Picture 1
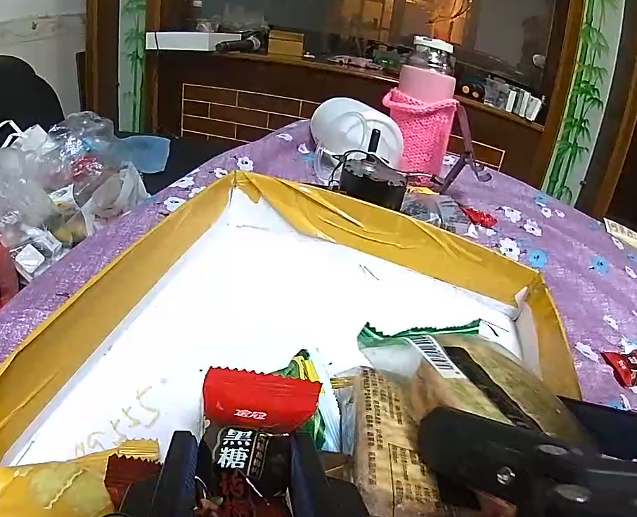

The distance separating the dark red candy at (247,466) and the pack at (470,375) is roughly 82 millimeters.
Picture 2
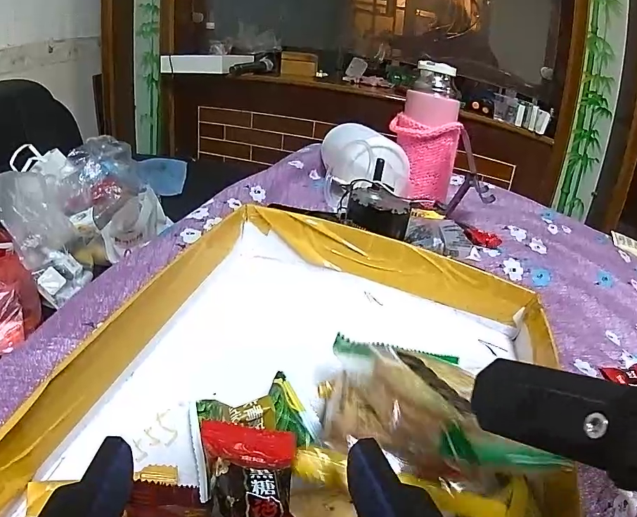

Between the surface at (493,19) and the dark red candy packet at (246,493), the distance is 1464 millimeters.
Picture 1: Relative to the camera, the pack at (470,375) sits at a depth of 140 millimeters.
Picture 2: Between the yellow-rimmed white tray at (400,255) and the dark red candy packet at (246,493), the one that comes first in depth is the dark red candy packet.
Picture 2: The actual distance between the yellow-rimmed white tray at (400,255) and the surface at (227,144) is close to 1134 millimeters.
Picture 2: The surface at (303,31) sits 1330 millimeters from the camera.
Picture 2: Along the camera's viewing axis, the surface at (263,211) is 316 millimeters out.
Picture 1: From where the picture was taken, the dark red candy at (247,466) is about 103 millimeters away.
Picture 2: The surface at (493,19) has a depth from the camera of 1150 millimeters.
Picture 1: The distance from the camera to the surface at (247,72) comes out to 1184 millimeters.
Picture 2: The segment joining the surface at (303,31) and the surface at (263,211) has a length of 1255 millimeters.
